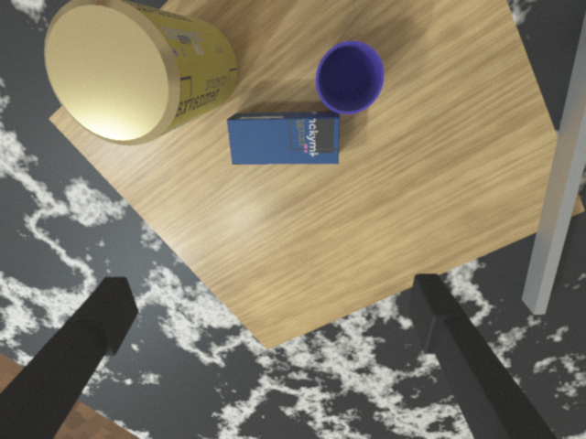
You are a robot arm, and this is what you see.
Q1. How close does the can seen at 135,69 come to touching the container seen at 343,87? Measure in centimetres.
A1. 6 centimetres.

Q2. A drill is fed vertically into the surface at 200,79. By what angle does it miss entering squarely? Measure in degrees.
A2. 90 deg.

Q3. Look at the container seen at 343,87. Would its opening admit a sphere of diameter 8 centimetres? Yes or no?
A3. No.

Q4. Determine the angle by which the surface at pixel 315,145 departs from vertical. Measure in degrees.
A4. 90 deg.

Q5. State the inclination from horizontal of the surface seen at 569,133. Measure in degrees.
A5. 90 deg.

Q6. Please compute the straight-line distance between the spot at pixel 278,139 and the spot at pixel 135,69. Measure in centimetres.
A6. 12 centimetres.

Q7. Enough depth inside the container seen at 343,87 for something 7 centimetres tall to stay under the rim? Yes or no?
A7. No.

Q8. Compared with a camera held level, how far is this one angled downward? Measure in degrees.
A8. 63 deg.

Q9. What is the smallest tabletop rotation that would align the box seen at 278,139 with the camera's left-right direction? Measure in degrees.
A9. 2 deg.

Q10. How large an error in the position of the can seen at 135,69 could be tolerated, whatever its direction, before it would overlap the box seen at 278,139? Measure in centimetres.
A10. 1 centimetre.

